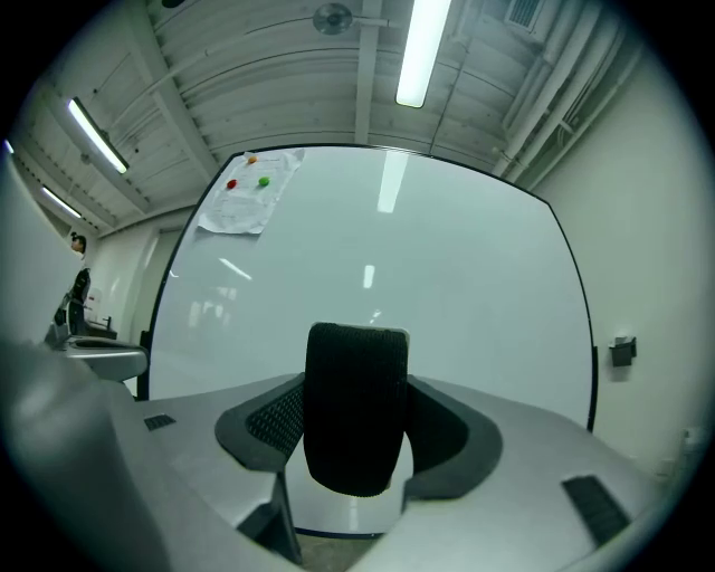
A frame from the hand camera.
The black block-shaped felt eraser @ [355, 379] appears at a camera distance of eight centimetres.
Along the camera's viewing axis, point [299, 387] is eight centimetres out.
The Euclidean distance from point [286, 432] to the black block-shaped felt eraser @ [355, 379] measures four centimetres.
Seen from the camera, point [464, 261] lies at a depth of twenty-nine centimetres.
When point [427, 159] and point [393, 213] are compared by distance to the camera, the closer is point [393, 213].
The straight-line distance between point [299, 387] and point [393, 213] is thirty-three centimetres.
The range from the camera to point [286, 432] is six centimetres.
